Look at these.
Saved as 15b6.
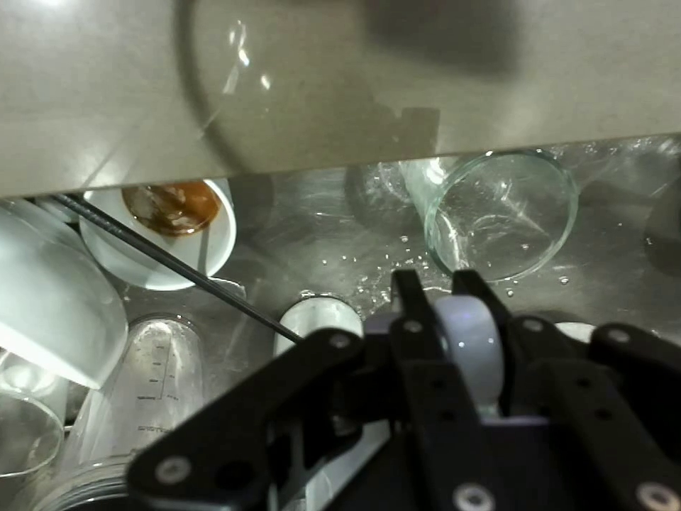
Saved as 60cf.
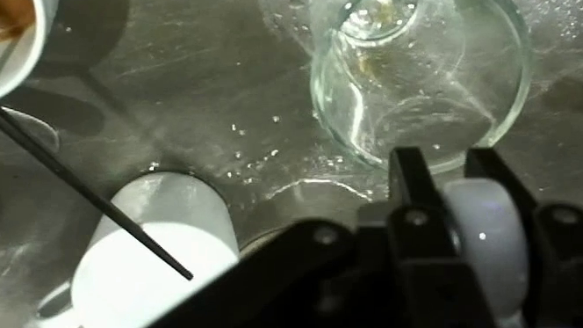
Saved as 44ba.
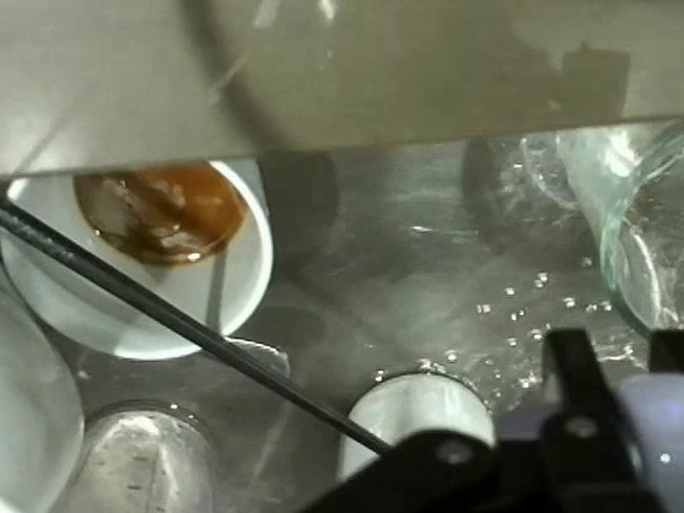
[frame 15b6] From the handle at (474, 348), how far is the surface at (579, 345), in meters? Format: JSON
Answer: {"result_m": 0.025}
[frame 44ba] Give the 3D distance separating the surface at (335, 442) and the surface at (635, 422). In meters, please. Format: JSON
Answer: {"result_m": 0.323}
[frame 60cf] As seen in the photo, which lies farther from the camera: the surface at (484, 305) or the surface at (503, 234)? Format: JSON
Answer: {"result": "surface at (503, 234)"}
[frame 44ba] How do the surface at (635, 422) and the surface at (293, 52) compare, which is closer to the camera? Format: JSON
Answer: {"result": "surface at (635, 422)"}
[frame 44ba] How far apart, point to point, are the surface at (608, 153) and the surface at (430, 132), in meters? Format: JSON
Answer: {"result_m": 0.123}
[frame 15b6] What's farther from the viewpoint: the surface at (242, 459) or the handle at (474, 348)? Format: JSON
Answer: {"result": "handle at (474, 348)"}
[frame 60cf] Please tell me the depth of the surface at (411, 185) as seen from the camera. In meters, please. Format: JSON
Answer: {"result_m": 0.144}
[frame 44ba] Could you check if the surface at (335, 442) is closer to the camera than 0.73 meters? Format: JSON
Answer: {"result": true}
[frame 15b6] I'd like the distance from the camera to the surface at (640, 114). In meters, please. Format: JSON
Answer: {"result_m": 0.192}
